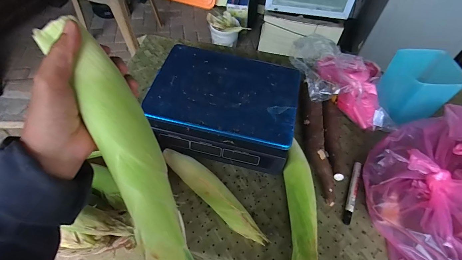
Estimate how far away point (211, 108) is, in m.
0.569
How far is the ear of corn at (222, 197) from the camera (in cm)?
51.9
